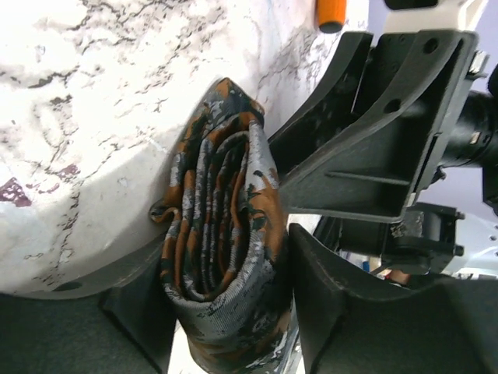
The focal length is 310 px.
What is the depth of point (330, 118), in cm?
20.2
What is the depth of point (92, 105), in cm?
10.5
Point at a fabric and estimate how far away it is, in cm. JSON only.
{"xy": [226, 280], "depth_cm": 10.2}
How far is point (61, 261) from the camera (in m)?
0.10
